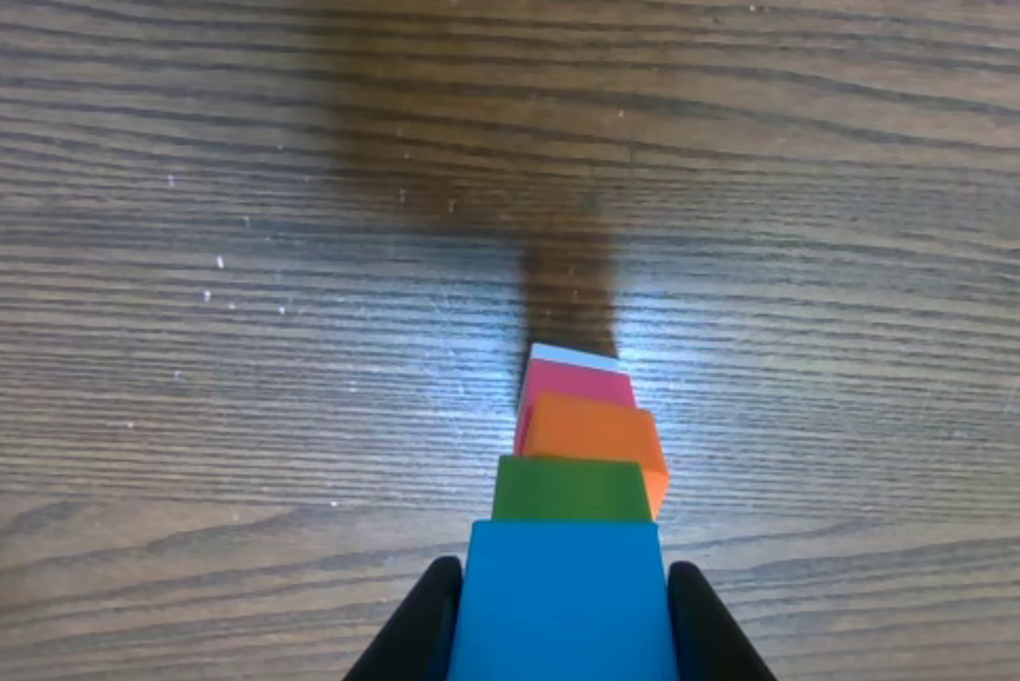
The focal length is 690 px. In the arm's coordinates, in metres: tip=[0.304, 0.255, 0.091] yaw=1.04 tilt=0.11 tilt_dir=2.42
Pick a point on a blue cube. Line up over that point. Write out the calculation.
Blue cube: at (565, 675)
Going straight down, the gripper lands at: (561, 598)
Offset right in the image ~ 0.000 m
Offset up in the image ~ 0.008 m (measured parallel to the ground, though from here the point appears below the landing spot)
Image right, in the arm's axes = (cos(yaw), sin(yaw)) = (cos(1.04), sin(1.04)) = (0.506, 0.862)
Image up, in the arm's axes = (-sin(yaw), cos(yaw)) = (-0.862, 0.506)
Move = offset right * image right + offset up * image up = 0.000 * (0.506, 0.862) + 0.008 * (-0.862, 0.506) = (-0.007, 0.004) m
New position = tip + move = (0.304, 0.255) + (-0.007, 0.004) = (0.297, 0.259) m
Distance to move = sqrt((-0.007)**2 + 0.004**2) = 0.008 m
Lined up before the move (within 0.02 m)? 0.008 < 0.02, so yes
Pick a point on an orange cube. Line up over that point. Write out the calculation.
Orange cube: at (584, 429)
Going straight down, the gripper lands at: (561, 598)
Offset right in the image ~ 0.005 m
Offset up in the image ~ 0.006 m
Image right, in the arm's axes = (cos(yaw), sin(yaw)) = (cos(1.04), sin(1.04)) = (0.506, 0.862)
Image up, in the arm's axes = (-sin(yaw), cos(yaw)) = (-0.862, 0.506)
Move = offset right * image right + offset up * image up = 0.005 * (0.506, 0.862) + 0.006 * (-0.862, 0.506) = (-0.003, 0.007) m
New position = tip + move = (0.304, 0.255) + (-0.003, 0.007) = (0.301, 0.262) m
Distance to move = sqrt((-0.003)**2 + 0.007**2) = 0.008 m
Lined up before the move (within 0.02 m)? 0.008 < 0.02, so yes
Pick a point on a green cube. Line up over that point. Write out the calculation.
Green cube: at (551, 488)
Going straight down, the gripper lands at: (561, 598)
Offset right in the image ~ -0.002 m
Offset up in the image ~ 0.009 m
Image right, in the arm's axes = (cos(yaw), sin(yaw)) = (cos(1.04), sin(1.04)) = (0.506, 0.862)
Image up, in the arm's axes = (-sin(yaw), cos(yaw)) = (-0.862, 0.506)
Move = offset right * image right + offset up * image up = -0.002 * (0.506, 0.862) + 0.009 * (-0.862, 0.506) = (-0.009, 0.003) m
New position = tip + move = (0.304, 0.255) + (-0.009, 0.003) = (0.295, 0.258) m
Distance to move = sqrt((-0.009)**2 + 0.003**2) = 0.009 m
Lined up before the move (within 0.02 m)? 0.009 < 0.02, so yes
